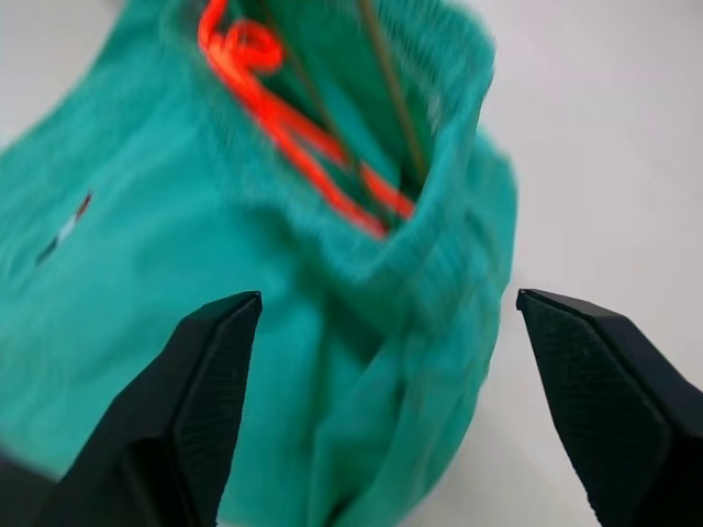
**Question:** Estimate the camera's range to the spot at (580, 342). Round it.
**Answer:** 0.08 m.

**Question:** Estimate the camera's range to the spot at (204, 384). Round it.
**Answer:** 0.07 m.

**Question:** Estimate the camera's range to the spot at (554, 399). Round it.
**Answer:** 0.09 m.

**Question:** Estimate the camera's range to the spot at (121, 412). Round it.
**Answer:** 0.06 m.

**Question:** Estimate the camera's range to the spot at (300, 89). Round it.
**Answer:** 0.17 m.

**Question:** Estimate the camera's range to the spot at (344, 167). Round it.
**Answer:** 0.17 m.

